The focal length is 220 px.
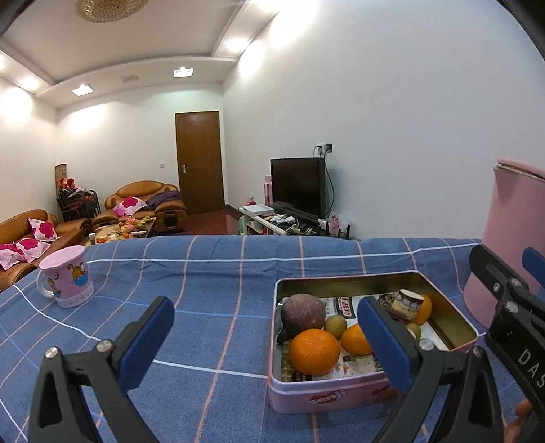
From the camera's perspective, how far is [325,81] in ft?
4.842

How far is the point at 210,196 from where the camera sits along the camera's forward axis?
4.346 metres

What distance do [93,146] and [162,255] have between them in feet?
14.539

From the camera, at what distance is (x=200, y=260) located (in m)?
0.325

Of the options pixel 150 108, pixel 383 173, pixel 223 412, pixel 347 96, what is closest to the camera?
pixel 223 412

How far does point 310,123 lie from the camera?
1754 millimetres

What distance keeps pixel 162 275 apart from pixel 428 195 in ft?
3.928

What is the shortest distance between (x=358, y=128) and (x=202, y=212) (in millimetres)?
3653

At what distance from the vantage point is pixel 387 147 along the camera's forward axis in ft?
3.723

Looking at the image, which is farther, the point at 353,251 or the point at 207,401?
the point at 353,251

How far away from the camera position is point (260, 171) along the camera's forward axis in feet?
9.247

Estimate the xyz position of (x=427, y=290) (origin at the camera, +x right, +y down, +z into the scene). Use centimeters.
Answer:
(20.1, 8.4, 22.2)

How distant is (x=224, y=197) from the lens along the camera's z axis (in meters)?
4.505

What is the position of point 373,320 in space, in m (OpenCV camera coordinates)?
(0.048, 0.045, 0.088)

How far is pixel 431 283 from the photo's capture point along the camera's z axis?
0.706 feet

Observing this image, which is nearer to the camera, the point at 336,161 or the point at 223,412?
the point at 223,412

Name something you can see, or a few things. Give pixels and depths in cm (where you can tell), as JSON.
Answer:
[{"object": "dull purple round fruit", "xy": [303, 310], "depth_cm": 20.1}, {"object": "blue checked cloth", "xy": [206, 277], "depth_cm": 31.0}, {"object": "big orange", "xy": [315, 351], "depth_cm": 16.0}, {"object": "pink cartoon mug", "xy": [67, 277]}, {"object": "tin", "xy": [375, 396], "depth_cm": 12.1}]

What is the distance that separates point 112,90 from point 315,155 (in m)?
4.125
